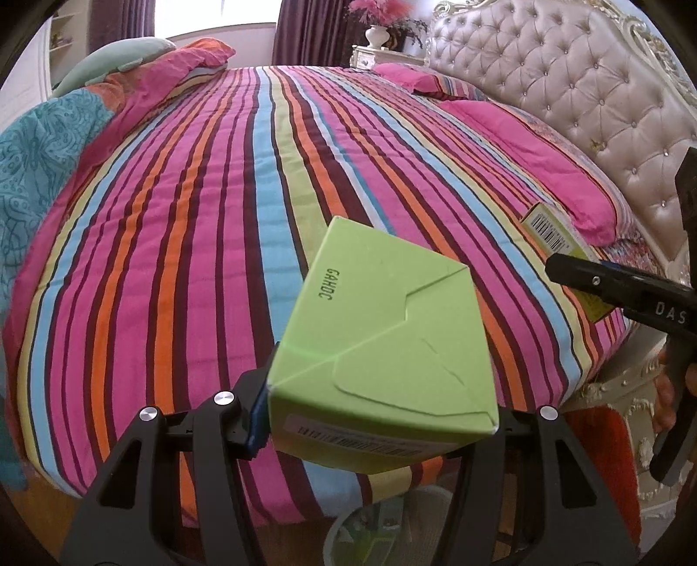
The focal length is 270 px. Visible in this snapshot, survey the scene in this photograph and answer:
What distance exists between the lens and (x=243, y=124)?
0.402 m

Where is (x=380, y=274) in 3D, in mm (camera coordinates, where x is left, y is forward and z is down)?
(-7, 64, -2)

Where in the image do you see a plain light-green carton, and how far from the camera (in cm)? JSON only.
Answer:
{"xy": [384, 314], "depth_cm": 5.6}

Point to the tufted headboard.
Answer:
(588, 87)

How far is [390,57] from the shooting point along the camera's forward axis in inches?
50.46

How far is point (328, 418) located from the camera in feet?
0.148

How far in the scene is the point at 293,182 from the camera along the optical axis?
0.993 ft

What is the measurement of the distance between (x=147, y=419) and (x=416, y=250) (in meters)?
0.094

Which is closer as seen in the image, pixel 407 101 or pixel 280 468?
pixel 280 468

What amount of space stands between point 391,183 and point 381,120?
0.278 metres

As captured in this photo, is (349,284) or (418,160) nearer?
(349,284)

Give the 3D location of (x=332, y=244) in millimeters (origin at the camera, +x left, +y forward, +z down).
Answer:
(4, 67, -10)

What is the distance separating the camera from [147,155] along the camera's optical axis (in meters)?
0.319

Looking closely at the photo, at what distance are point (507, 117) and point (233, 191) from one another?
0.827 meters

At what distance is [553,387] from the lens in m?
0.196

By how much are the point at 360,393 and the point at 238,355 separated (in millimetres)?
153

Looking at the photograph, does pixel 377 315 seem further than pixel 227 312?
No

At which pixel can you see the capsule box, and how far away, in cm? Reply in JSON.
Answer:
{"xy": [551, 229], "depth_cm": 12.9}

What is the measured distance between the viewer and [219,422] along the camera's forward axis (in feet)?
0.200

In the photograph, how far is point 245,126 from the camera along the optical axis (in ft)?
1.305
